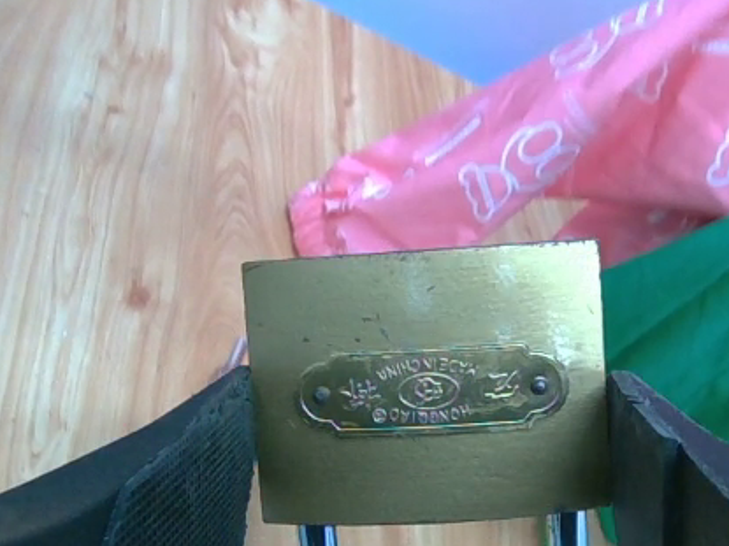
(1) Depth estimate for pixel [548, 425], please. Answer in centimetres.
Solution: 13.3 cm, roughly.
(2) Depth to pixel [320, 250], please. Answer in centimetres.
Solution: Approximately 47.6 cm.
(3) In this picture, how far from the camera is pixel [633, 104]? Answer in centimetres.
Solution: It's 39.4 cm away.
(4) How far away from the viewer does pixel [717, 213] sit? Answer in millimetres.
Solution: 378 mm or so.
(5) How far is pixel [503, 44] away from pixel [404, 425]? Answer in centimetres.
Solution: Around 68.9 cm, point to point.
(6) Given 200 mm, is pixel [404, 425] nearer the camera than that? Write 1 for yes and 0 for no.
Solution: 1
